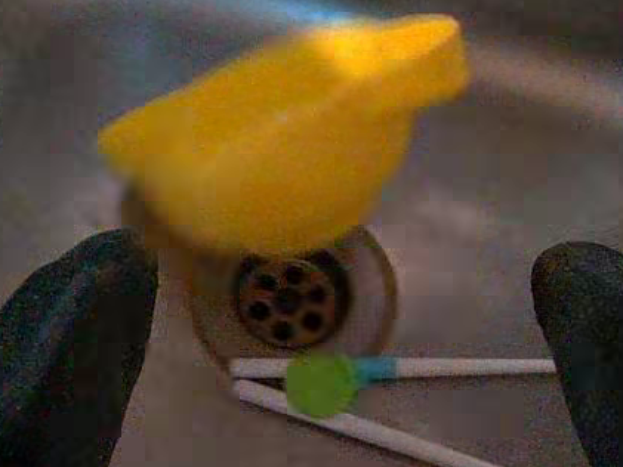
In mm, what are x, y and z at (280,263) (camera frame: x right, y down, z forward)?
(-13, 12, 250)

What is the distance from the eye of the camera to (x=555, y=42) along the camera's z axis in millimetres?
258

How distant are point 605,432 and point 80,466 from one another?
0.225 feet

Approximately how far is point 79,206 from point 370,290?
12.7 cm

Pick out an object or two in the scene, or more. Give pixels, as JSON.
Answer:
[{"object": "bright yellow cup", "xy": [287, 150]}]

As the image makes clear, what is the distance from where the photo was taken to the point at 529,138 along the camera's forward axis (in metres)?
0.281

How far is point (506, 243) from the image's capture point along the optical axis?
0.263 m

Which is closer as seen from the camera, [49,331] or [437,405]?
[49,331]

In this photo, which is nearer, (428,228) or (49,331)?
(49,331)

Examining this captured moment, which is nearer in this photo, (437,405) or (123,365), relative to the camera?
(123,365)

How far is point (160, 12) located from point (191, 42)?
0.80 inches

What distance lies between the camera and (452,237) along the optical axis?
0.261 metres

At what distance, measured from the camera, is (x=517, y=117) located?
281mm

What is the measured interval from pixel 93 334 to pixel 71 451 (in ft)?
0.045

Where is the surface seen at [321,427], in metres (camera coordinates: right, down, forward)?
(0.003, 0.072, 0.223)

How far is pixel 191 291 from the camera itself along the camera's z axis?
0.242 meters

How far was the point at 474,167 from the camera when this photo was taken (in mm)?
276

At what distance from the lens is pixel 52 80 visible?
0.267 metres
